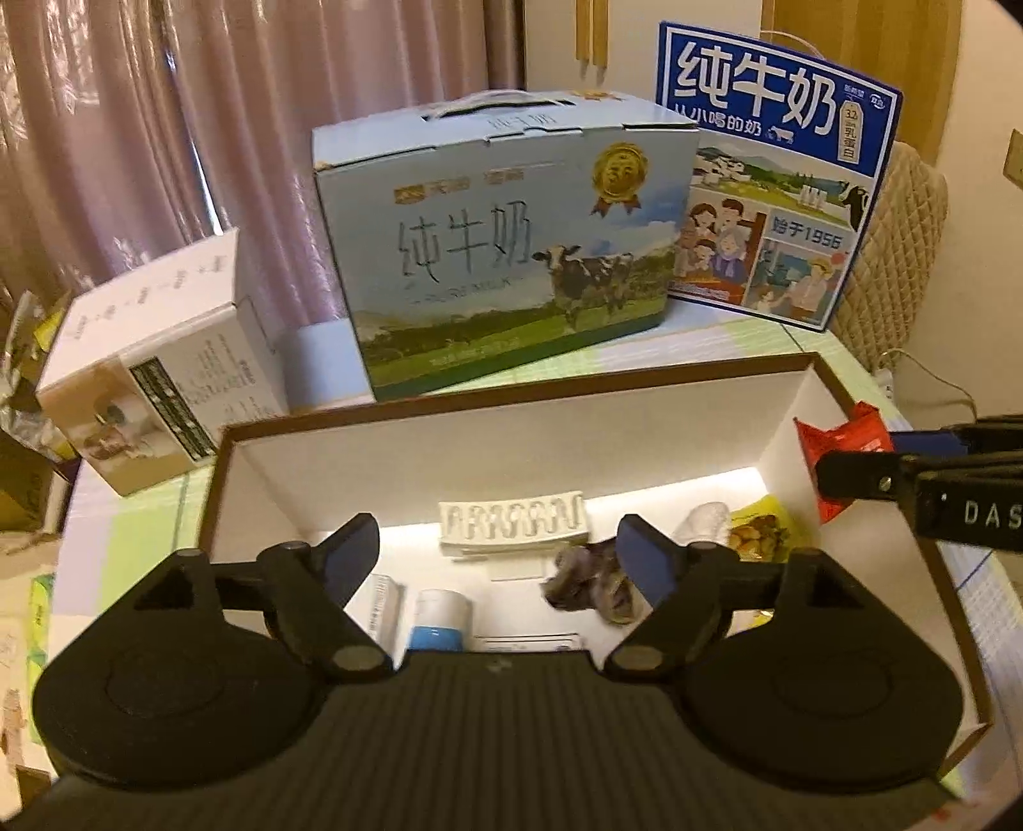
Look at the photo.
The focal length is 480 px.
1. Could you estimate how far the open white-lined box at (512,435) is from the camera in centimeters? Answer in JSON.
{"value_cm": 25.2}
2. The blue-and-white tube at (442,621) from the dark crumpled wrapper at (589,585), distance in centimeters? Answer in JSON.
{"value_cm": 8.2}
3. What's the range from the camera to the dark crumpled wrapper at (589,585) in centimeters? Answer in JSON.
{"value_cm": 24.1}
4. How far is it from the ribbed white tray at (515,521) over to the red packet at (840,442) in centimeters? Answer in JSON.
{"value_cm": 17.5}
